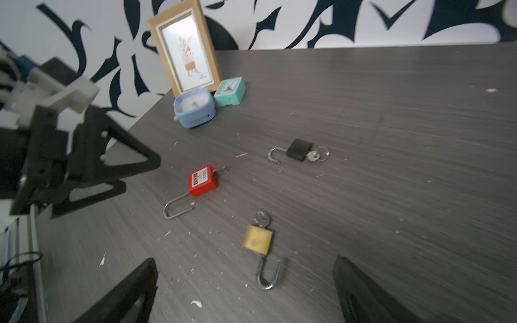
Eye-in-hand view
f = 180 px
If a rail moved the gripper sideways until it reached the black padlock at pixel x=299, y=150, would it carry the gripper left or right in the camera image?
A. right
B. left
Answer:
A.
Would shifting the gripper to the left, as the camera sees it, shrink its sideways misalignment with the black padlock at pixel x=299, y=150?
A. no
B. yes
Answer:
A.
Once the picture is rotated 180 degrees, which would have the smaller top-origin y pixel value, the black padlock at pixel x=299, y=150 or the brass padlock at pixel x=257, y=240?
A. the black padlock
B. the brass padlock
Answer:
B.
